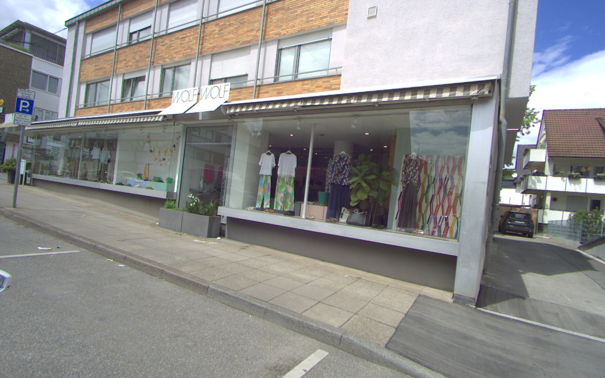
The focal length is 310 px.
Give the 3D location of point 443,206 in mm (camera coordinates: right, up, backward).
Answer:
(2744, -170, -6117)

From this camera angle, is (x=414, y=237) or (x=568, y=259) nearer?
(x=414, y=237)

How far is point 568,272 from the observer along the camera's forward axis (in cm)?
841

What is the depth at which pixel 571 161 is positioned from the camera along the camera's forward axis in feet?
89.9

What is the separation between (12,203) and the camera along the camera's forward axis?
9782 mm

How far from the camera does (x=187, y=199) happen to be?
942 cm

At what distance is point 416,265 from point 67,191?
14.5 meters

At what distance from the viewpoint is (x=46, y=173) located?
50.5ft

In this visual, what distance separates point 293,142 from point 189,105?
325 centimetres

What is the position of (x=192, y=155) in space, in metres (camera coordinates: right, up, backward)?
(-3.39, 1.22, -9.47)

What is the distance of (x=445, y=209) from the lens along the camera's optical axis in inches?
239

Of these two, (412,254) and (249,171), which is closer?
(412,254)

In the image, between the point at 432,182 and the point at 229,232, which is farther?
the point at 229,232

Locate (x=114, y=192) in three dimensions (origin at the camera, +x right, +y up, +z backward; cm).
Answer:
(-679, 17, -1112)

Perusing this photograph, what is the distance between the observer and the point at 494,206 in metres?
6.67

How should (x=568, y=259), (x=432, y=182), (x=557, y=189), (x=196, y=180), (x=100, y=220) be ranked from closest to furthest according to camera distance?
1. (x=432, y=182)
2. (x=100, y=220)
3. (x=196, y=180)
4. (x=568, y=259)
5. (x=557, y=189)

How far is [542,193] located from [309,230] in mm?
32634

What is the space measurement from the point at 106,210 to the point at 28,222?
3557mm

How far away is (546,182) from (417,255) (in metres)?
28.8

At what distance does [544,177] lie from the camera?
27074 millimetres

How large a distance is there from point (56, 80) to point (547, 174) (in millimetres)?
47994

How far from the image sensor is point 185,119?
28.5 ft

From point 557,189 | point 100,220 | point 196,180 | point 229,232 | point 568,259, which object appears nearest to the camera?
point 229,232
